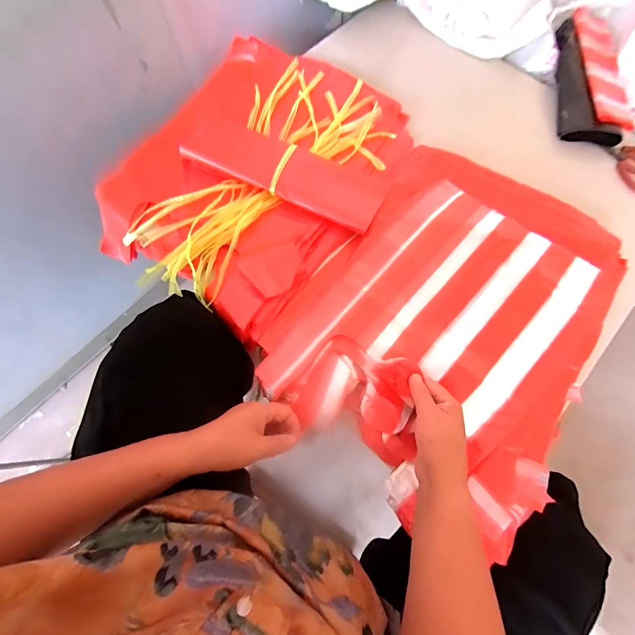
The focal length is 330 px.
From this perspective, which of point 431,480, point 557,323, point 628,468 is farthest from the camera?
point 628,468

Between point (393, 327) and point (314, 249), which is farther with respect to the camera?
point (314, 249)

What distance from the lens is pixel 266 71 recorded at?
668 millimetres

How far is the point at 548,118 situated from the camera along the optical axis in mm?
665

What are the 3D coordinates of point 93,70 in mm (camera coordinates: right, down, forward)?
(-379, -417, 565)

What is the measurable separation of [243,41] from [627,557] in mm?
1451

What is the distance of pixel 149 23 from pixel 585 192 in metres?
0.824

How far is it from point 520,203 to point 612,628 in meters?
0.994

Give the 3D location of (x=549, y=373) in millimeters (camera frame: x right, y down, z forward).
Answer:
(314, 76, 451)

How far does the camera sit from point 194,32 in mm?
627

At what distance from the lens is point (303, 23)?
2.579ft

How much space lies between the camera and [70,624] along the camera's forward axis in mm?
189

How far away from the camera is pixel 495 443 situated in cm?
43.1

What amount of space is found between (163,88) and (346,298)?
0.555m

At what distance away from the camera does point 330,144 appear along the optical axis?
0.606 meters

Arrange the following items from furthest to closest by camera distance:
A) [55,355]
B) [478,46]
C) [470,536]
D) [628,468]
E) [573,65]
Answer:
[55,355]
[628,468]
[478,46]
[573,65]
[470,536]

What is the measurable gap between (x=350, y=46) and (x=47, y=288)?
97.5cm

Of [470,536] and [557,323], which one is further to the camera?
[557,323]

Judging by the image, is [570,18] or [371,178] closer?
[371,178]

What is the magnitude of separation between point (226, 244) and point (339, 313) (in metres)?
0.222

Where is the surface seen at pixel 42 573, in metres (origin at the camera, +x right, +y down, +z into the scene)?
(-0.156, 0.145, 0.190)

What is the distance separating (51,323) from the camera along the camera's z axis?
0.960m

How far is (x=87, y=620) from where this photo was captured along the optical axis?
19.4 cm
